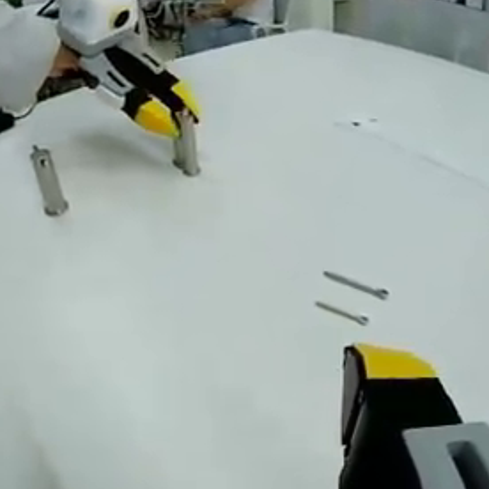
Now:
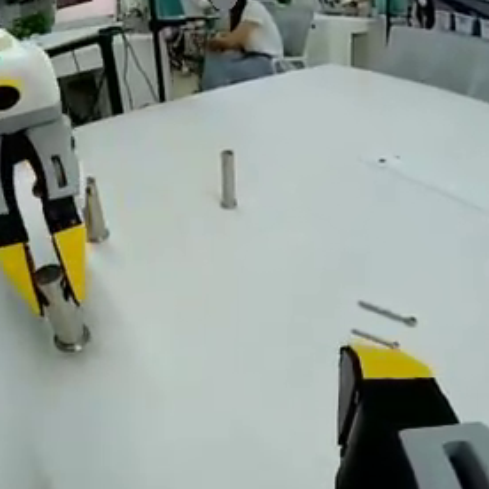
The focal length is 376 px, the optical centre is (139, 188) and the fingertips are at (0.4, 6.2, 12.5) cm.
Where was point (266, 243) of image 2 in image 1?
[232, 211]
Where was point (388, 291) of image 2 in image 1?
[361, 262]
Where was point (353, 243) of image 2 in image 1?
[324, 210]
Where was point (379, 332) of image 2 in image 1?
[347, 305]
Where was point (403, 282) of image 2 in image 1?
[379, 253]
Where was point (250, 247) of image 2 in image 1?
[217, 216]
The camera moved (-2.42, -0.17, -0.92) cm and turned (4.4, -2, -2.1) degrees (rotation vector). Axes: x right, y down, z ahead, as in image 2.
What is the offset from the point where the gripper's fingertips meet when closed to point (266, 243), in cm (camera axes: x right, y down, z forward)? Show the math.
Match in image 1: (232, 211)
Lens distortion: too large to triangulate
Depth by eye ≈ 33.4 cm
Right of the camera ≈ 11.8 cm
Down from the camera ≈ 5.2 cm
Offset = (right, down, depth) - fingertips = (11.8, 5.2, 33.4) - (0.4, 6.2, 12.5) = (11.4, -1.0, 20.9) cm
Between the fingers? no
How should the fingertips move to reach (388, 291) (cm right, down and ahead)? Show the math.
Match in image 1: (361, 262)
Lens distortion: too large to triangulate
Depth by eye ≈ 24.8 cm
Right of the camera ≈ 20.2 cm
Down from the camera ≈ 8.4 cm
Offset = (right, down, depth) - fingertips = (20.2, 8.4, 24.8) - (0.4, 6.2, 12.5) = (19.8, 2.2, 12.3) cm
Between the fingers? no
